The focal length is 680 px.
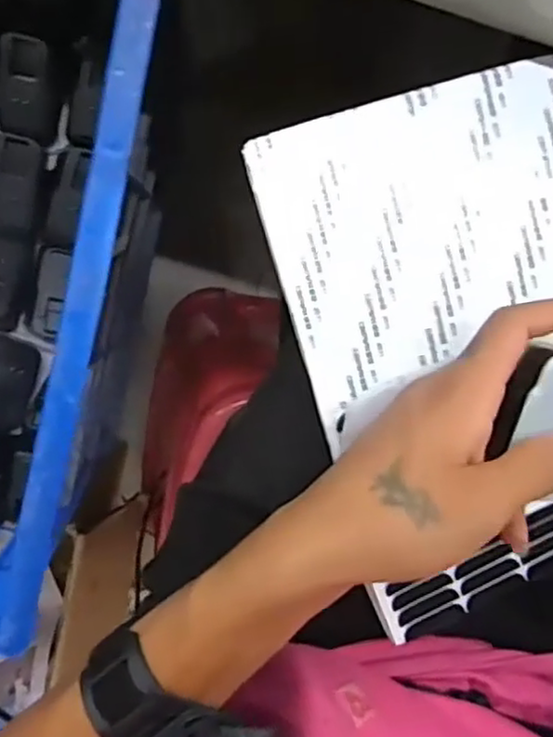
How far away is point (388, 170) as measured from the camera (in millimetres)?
319

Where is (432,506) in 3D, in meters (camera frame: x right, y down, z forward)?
(0.058, 0.051, 0.253)

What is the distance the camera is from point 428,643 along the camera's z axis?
0.393 meters

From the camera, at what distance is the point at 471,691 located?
385 mm

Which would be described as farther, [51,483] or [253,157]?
[51,483]

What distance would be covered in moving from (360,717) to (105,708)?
12.4 cm

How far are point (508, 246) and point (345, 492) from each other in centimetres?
15.0

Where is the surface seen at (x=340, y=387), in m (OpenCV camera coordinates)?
(0.032, 0.009, 0.339)

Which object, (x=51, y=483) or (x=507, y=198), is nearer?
(x=507, y=198)

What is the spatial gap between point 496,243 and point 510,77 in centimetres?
7.7

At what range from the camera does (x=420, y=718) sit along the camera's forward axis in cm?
34.9

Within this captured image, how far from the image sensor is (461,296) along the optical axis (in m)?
0.330

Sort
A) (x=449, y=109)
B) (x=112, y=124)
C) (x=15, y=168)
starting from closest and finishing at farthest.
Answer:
(x=449, y=109) < (x=112, y=124) < (x=15, y=168)

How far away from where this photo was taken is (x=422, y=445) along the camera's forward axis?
0.258 meters

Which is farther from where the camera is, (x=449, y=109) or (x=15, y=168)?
(x=15, y=168)

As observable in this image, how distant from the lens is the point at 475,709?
0.369 meters

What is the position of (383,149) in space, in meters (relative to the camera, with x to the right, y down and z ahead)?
(0.050, -0.104, 0.317)

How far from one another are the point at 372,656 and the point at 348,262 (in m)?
0.215

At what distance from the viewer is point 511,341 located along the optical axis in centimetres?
27.1

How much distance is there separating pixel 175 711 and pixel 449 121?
0.288m

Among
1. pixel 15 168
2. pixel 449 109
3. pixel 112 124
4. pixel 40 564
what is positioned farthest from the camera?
pixel 15 168

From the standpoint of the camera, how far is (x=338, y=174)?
12.51 inches

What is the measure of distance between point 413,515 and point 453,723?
0.166 m
